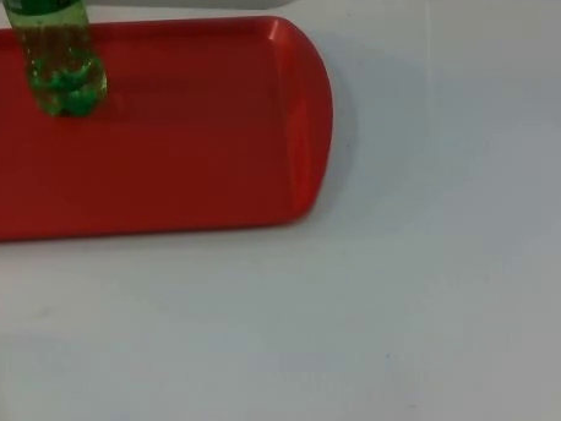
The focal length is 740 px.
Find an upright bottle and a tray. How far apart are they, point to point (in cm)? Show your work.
Upright bottle: pixel (53, 47), depth ≈ 57.1 cm
Tray: pixel (181, 145), depth ≈ 59.0 cm
Difference in the image plane ≈ 11.8 cm
Depth difference = 59.0 − 57.1 = 1.9 cm
Total distance = √(difference in the image plane² + depth difference²) = √(11.8² + 1.9²) = 12.0 cm
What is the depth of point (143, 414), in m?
0.44
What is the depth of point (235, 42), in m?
0.68
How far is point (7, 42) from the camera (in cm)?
67.8
